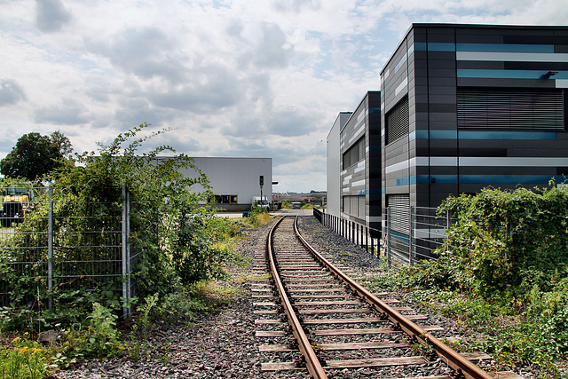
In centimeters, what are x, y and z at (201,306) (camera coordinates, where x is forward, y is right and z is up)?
(688, -147, -210)

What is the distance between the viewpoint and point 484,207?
707cm

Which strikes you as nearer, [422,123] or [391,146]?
[422,123]

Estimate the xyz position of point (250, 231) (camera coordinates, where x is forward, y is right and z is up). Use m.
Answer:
(26.17, -2.27, -2.84)

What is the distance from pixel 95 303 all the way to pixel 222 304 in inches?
99.2

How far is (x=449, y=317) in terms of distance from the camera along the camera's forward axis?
638 centimetres

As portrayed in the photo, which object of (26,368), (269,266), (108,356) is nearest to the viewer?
(26,368)

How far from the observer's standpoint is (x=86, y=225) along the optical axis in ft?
19.7

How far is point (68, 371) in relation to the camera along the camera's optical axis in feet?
14.2

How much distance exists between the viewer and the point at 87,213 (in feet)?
19.6

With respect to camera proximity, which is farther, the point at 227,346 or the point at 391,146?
the point at 391,146

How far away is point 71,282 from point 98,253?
0.55 meters

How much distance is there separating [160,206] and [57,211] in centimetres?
158

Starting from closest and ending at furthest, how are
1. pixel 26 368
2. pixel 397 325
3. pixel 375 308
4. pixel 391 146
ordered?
pixel 26 368 → pixel 397 325 → pixel 375 308 → pixel 391 146

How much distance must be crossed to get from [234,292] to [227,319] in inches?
72.6

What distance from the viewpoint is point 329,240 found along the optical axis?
1972 cm

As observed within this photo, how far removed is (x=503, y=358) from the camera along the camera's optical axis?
4.66 m

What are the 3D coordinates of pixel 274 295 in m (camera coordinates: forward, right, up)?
(8.07, -0.20, -2.22)

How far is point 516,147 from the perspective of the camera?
13.0m

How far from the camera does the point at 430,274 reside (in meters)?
8.23

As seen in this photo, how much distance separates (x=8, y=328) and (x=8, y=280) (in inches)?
28.4

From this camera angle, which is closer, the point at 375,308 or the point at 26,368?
the point at 26,368

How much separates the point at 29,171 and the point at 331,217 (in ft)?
187
